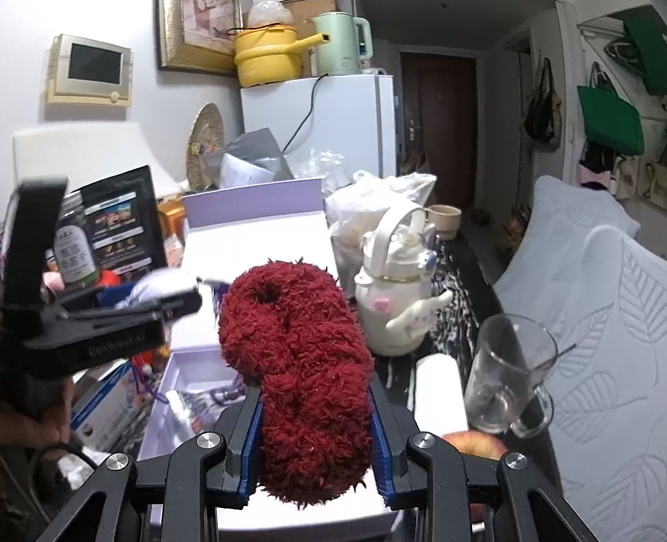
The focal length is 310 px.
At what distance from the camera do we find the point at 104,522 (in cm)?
3.5

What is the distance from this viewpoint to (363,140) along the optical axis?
945 millimetres

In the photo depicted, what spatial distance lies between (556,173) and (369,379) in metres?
2.133

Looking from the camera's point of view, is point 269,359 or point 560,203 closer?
point 269,359

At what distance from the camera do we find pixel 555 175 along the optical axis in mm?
1570

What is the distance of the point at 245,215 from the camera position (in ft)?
1.567

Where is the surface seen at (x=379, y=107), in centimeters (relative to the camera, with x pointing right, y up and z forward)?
(15.1, 52.0, 88.9)

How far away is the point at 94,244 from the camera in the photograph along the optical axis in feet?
1.176

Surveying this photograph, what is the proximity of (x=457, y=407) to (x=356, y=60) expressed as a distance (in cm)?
102.4

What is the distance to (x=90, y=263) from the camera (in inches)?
11.52

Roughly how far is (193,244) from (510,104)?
3.230 m

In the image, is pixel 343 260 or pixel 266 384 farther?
pixel 343 260

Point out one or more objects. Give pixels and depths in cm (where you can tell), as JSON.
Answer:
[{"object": "padded grey cover", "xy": [628, 357]}, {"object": "box tray", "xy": [156, 430], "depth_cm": 24.7}, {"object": "glass mug", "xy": [506, 377]}, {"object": "white roll", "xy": [440, 398], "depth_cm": 30.1}, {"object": "white teapot", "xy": [394, 301], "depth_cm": 35.0}]

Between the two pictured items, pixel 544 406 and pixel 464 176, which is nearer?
pixel 544 406

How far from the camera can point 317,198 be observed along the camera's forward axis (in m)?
0.485

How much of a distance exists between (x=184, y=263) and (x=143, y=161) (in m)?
0.347

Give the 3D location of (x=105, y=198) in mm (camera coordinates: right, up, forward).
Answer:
(-329, 114, 359)

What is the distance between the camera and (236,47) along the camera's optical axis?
82.2 cm
